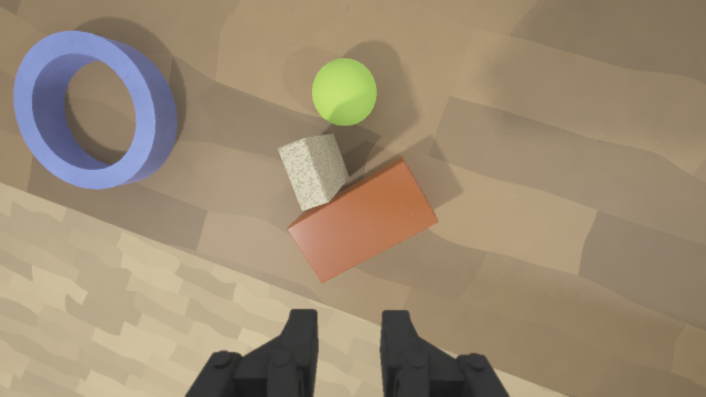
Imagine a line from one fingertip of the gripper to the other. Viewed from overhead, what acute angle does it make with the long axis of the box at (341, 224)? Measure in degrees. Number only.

32

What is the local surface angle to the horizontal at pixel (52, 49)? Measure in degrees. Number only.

0

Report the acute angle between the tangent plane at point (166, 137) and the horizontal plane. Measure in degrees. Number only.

90

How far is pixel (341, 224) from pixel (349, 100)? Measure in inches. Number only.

3

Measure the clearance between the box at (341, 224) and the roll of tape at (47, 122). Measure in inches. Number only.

4

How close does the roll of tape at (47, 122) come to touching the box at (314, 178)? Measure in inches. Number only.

4

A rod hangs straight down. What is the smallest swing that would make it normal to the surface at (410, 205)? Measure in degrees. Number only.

0

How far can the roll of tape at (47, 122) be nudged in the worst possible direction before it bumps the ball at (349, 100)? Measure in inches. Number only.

4

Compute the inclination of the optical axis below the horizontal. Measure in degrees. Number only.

76

